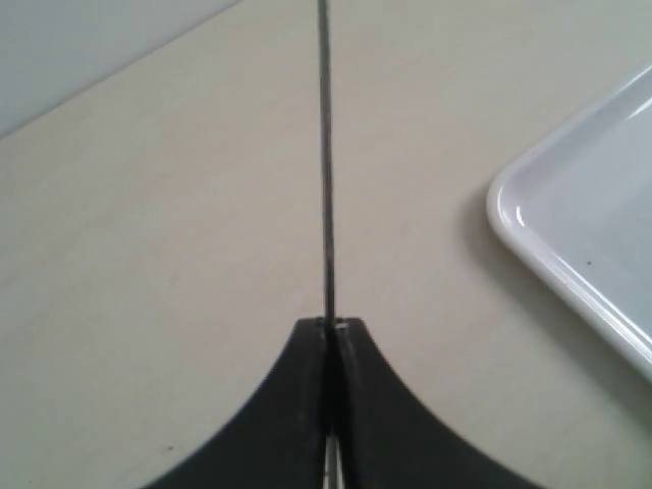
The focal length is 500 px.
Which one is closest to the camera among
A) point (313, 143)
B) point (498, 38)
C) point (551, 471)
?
point (551, 471)

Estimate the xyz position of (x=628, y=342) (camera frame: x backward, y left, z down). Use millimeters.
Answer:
(-219, -132, 52)

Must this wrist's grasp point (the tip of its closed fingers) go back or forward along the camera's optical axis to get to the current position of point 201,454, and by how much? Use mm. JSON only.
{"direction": "back", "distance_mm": 53}

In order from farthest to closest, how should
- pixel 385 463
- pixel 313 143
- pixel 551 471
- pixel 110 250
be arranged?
pixel 313 143, pixel 110 250, pixel 551 471, pixel 385 463

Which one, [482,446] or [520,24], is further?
[520,24]

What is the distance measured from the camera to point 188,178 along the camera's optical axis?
297 mm

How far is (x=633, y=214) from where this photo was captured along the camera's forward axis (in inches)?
10.09

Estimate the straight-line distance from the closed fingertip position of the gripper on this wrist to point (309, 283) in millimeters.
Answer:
138

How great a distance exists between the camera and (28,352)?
255 mm

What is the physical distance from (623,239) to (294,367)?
0.221m

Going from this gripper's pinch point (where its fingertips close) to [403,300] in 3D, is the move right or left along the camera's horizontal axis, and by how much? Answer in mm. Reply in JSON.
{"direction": "right", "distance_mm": 38}

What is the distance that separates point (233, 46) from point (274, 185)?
0.393 ft

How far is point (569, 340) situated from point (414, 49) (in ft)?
0.657

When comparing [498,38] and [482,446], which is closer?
[482,446]

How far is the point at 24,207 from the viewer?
29.8cm

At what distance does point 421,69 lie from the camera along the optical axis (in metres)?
0.320

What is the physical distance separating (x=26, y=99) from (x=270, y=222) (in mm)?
186

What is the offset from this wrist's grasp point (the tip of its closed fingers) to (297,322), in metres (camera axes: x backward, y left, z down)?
(-0.127, 0.014, 0.018)

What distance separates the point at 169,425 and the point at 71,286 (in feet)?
0.312

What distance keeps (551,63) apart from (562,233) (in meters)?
0.119

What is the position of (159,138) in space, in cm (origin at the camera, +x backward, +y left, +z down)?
(-31.4, 10.3, -5.2)

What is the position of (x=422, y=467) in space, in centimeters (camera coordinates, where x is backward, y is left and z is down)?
(-6.2, -1.2, 3.0)

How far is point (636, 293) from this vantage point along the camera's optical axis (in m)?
0.237

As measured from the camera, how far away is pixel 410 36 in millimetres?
334

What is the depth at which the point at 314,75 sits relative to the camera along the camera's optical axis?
32.6cm

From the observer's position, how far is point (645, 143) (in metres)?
0.275

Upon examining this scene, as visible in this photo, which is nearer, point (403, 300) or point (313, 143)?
point (403, 300)
